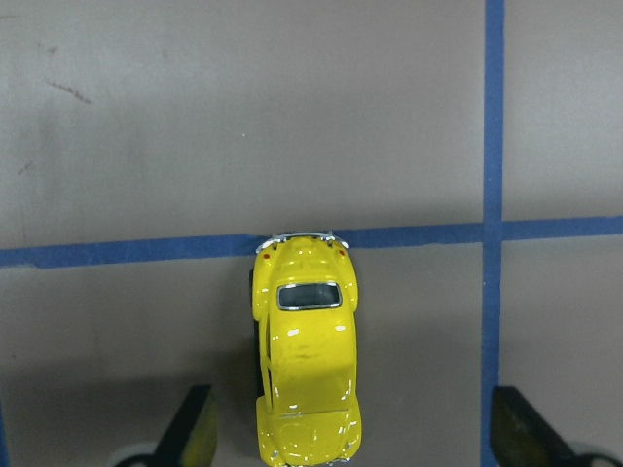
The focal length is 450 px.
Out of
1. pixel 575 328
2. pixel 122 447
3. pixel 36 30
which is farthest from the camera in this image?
pixel 575 328

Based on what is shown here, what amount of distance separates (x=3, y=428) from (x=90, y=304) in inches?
2.73

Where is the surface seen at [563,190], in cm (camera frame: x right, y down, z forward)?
(12.1, -2.2, 22.0)

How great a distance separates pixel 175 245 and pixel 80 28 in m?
0.10

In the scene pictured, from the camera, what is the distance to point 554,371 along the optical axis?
0.764ft

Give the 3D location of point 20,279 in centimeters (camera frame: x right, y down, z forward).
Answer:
(-12.6, 1.9, 19.3)

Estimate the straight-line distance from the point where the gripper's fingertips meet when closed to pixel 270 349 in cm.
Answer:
3.4

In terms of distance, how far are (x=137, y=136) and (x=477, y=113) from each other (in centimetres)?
15.2

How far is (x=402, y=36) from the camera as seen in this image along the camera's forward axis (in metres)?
0.20

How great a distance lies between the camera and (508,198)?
217 mm

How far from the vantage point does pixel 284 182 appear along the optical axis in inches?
7.95

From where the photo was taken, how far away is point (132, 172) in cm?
19.3

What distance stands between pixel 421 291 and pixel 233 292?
89 millimetres

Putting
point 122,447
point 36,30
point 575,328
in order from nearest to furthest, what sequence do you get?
point 36,30 → point 122,447 → point 575,328

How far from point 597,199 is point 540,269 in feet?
0.15

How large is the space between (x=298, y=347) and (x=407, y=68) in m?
0.13

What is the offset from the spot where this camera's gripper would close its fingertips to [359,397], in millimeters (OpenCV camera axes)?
(10, 22, 61)

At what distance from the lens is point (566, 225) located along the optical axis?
22.3 centimetres

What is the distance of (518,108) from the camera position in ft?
0.69

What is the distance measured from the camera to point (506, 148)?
21.3cm

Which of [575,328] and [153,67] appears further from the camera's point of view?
[575,328]

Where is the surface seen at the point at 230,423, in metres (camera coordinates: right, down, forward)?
(-0.040, 0.089, 0.214)

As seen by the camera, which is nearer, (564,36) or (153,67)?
(153,67)

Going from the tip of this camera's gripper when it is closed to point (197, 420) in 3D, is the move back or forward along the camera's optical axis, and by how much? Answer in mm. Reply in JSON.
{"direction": "back", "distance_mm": 36}

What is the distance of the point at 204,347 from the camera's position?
207 mm

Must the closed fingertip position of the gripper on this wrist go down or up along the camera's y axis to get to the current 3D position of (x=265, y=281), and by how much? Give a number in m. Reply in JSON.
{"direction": "up", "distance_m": 0.039}

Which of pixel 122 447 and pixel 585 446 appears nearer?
pixel 122 447
